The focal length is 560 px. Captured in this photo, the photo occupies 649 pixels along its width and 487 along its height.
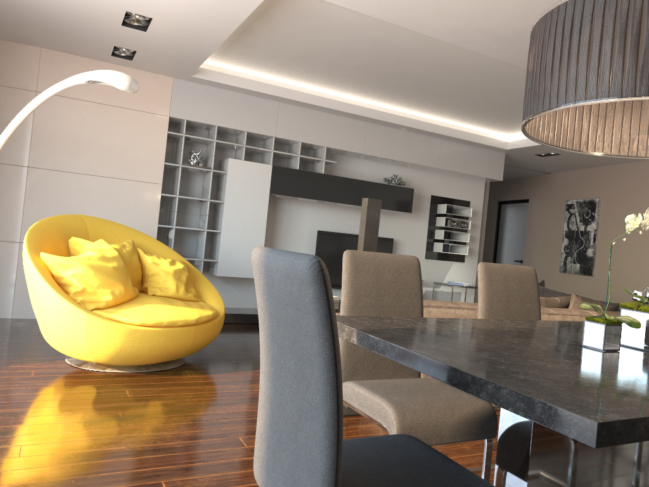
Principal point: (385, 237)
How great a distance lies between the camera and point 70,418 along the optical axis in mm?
2733

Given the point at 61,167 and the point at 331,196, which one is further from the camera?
the point at 331,196

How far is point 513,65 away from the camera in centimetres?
491

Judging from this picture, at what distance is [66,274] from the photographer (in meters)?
3.48

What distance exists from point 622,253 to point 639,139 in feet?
21.3

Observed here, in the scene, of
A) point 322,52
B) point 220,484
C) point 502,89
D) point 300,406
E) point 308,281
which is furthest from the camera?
point 502,89

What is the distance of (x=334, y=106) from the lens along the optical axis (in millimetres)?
6402

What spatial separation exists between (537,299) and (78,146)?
15.2 feet

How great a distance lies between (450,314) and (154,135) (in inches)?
150

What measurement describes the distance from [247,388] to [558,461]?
253cm

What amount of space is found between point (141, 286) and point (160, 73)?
8.13 feet

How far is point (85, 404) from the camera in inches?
116

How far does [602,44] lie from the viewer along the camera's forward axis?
1429 millimetres

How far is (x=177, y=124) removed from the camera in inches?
240

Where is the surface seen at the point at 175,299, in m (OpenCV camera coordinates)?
(-1.57, 0.46, 4.17)

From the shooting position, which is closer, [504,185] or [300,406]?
[300,406]

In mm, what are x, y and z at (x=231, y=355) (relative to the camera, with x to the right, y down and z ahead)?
(-1240, 943, 4479)

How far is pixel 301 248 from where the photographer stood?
272 inches

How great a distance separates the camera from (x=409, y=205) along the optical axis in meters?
7.22

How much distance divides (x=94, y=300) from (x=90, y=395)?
0.66m

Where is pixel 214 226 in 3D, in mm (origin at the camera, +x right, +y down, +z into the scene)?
(-1934, -134, 6294)

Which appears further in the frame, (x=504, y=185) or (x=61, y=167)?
(x=504, y=185)

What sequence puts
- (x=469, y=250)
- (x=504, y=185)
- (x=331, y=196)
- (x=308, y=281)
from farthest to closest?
1. (x=504, y=185)
2. (x=469, y=250)
3. (x=331, y=196)
4. (x=308, y=281)
